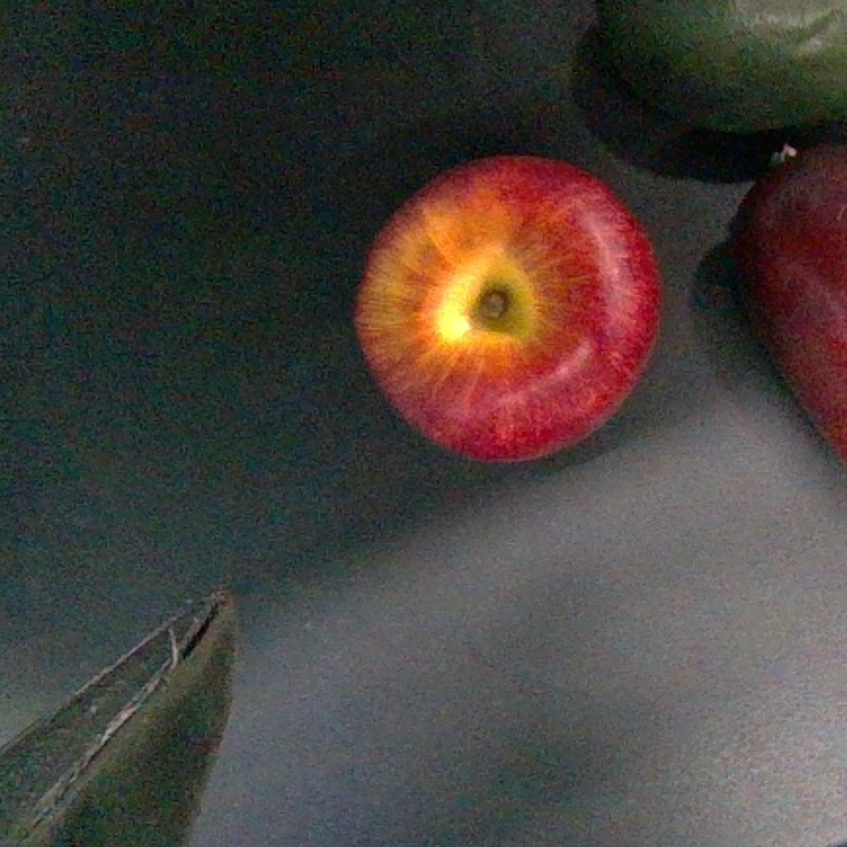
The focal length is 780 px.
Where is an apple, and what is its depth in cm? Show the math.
Location: (510, 299)
Opposite edges: (402, 415), (617, 200)
Apparent size = √((617 − 402)² + (415 − 200)²) = 304 px
Real size ≈ 7.2 cm
Depth = focal length × real size / apparent size = 780 × 7.2 / 304 = 18.5 cm
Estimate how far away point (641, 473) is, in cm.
24.2
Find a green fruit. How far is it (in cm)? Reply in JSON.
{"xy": [726, 47], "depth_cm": 19.3}
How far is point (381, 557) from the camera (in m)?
0.253
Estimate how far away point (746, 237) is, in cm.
20.6
